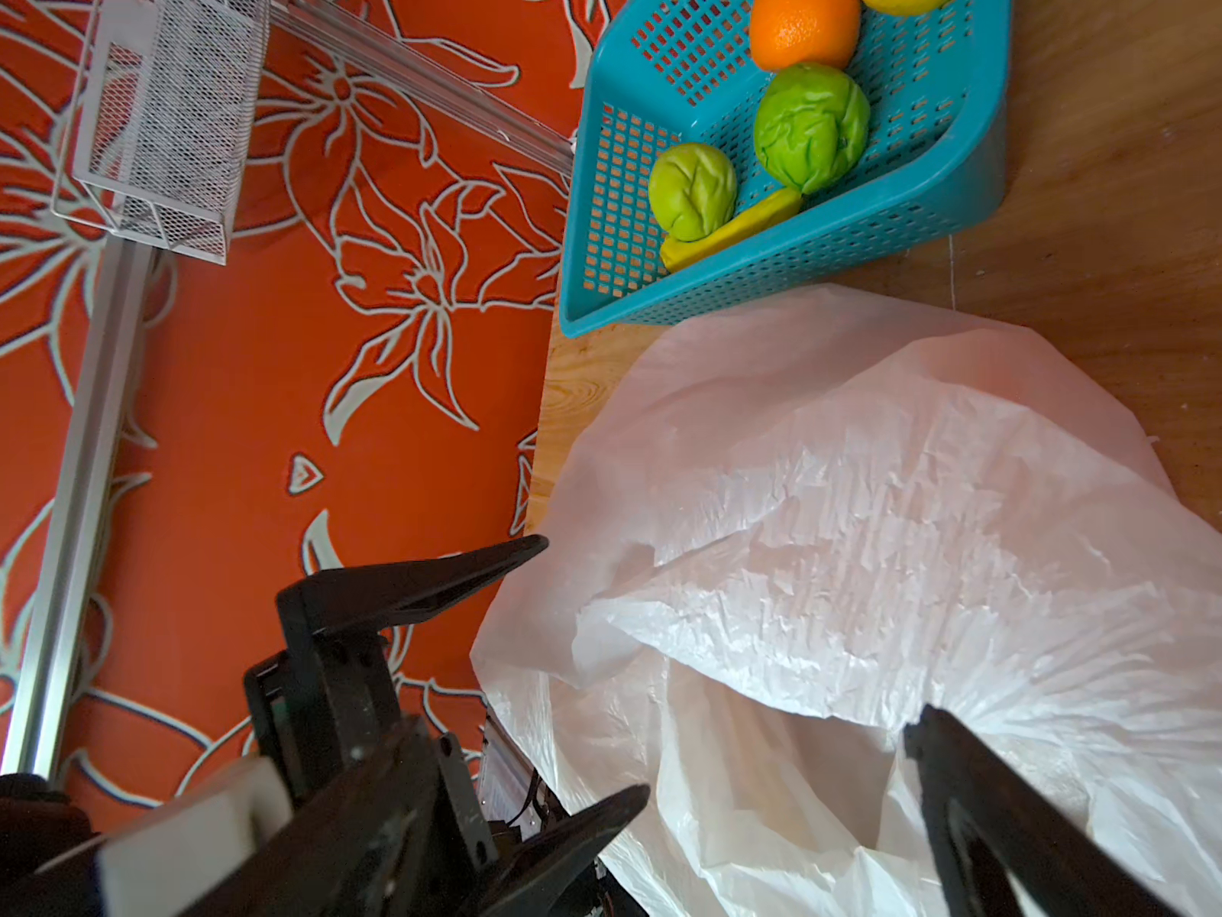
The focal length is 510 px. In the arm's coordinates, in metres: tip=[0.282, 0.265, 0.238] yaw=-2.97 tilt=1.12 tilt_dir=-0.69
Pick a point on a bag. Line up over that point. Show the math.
Bag: pixel (864, 517)
Where the gripper would land: (909, 689)
Offset right in the picture ~ -0.016 m
Offset up in the picture ~ 0.047 m
Picture right, in the arm's axes = (cos(yaw), sin(yaw)) = (cos(-2.97), sin(-2.97)) = (-0.985, -0.171)
Picture up, in the arm's axes = (-sin(yaw), cos(yaw)) = (0.171, -0.985)
Move = offset right * picture right + offset up * picture up = -0.016 * (-0.985, -0.171) + 0.047 * (0.171, -0.985) = (0.024, -0.044) m
New position = tip + move = (0.282, 0.265) + (0.024, -0.044) = (0.306, 0.221) m
Length of the move = sqrt(0.024**2 + (-0.044)**2) = 0.050 m
Lined up already (within 0.02 m)? 0.050 >= 0.02, so no
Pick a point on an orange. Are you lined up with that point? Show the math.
Orange: pixel (813, 43)
Where the gripper would land: (909, 689)
Offset right in the picture ~ -0.061 m
Offset up in the picture ~ 0.345 m
Picture right, in the arm's axes = (cos(yaw), sin(yaw)) = (cos(-2.97), sin(-2.97)) = (-0.985, -0.171)
Picture up, in the arm's axes = (-sin(yaw), cos(yaw)) = (0.171, -0.985)
Move = offset right * picture right + offset up * picture up = -0.061 * (-0.985, -0.171) + 0.345 * (0.171, -0.985) = (0.119, -0.329) m
New position = tip + move = (0.282, 0.265) + (0.119, -0.329) = (0.401, -0.064) m
Length of the move = sqrt(0.119**2 + (-0.329)**2) = 0.350 m
Lined up (within 0.02 m)? 0.350 >= 0.02, so no
